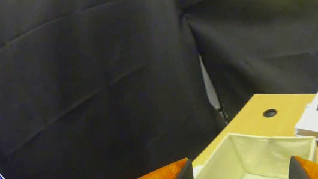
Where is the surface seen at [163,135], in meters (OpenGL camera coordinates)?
(0.008, -0.248, -0.931)

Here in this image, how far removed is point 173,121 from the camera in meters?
0.95

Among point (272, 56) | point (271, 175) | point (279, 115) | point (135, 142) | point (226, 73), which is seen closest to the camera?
point (271, 175)

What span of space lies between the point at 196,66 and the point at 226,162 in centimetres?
74.5

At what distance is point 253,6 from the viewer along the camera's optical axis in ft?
2.27

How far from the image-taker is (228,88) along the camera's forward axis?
1.02 meters

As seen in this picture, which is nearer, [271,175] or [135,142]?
[271,175]

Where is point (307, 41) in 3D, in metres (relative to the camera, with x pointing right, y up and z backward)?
(0.550, 0.219, -0.577)

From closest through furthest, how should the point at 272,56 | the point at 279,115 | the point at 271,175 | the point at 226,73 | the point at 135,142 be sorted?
the point at 271,175
the point at 279,115
the point at 272,56
the point at 135,142
the point at 226,73

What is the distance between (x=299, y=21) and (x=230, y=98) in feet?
2.03

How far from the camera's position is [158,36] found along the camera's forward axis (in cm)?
90.9

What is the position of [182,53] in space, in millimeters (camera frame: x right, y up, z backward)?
(114, 209, -984)

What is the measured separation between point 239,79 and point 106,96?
0.65 metres

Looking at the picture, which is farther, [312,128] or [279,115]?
[279,115]

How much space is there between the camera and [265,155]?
0.33 meters

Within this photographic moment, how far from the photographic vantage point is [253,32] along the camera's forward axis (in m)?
0.75

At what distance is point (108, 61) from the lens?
799 mm

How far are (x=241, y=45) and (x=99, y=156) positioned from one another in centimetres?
85.4

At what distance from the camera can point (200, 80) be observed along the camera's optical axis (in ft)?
3.44

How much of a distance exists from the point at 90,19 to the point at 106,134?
0.53 m

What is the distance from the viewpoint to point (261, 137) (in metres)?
0.32

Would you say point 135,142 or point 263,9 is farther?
point 135,142

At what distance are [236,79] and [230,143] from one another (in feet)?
2.16
